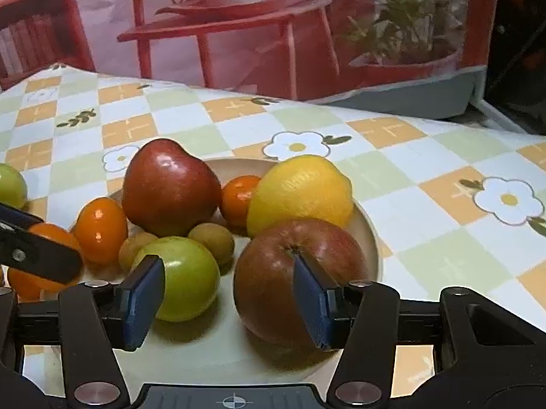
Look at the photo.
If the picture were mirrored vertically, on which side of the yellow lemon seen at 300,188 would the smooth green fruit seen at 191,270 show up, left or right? left
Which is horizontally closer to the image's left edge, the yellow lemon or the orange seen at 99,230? the orange
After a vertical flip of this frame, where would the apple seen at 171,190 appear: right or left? left
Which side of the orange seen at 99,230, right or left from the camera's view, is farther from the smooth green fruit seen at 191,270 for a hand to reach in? left
